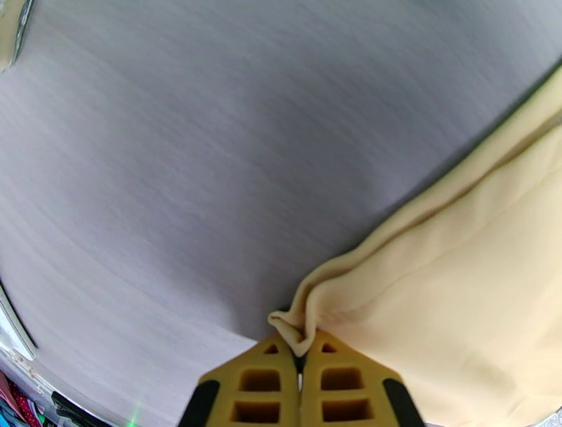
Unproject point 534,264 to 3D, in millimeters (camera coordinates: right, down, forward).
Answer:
(89, 20, 75)

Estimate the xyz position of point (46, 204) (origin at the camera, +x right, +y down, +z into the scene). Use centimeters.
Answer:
(-7.9, -0.1, 6.9)

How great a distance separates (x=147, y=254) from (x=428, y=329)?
0.094m

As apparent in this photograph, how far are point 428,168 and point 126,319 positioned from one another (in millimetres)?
109

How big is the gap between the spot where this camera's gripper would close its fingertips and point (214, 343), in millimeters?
29

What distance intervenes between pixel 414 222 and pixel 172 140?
62 millimetres

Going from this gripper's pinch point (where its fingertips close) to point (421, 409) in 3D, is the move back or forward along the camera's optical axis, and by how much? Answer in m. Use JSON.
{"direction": "forward", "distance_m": 0.034}

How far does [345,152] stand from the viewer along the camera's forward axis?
63 millimetres

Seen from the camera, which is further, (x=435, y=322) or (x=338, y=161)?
(x=435, y=322)

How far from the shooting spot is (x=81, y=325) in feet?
0.312

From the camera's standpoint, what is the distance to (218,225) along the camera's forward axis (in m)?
0.071

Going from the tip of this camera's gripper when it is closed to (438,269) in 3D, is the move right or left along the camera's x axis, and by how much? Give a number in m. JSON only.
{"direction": "right", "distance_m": 0.041}

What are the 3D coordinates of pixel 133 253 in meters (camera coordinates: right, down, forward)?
(-0.045, 0.013, 0.076)

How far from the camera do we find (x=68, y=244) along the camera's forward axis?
7.5 centimetres

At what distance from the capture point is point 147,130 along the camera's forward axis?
6.1cm

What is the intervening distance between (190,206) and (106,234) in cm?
3.1

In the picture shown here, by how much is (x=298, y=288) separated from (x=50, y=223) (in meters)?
0.085

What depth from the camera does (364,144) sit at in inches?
2.44

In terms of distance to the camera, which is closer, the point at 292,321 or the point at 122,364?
the point at 292,321

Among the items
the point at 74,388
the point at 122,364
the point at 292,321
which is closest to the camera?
the point at 292,321

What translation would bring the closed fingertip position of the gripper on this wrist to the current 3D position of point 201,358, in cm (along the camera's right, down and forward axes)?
(-3.6, 0.9, 0.7)

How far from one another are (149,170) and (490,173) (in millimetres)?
87

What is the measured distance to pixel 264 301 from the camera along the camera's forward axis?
83 mm

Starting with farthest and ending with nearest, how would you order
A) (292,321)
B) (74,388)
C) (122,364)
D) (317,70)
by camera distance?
(74,388) > (122,364) > (292,321) > (317,70)

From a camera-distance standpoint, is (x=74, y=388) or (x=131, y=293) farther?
(x=74, y=388)

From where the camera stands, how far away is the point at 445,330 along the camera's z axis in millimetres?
88

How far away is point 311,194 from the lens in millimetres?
68
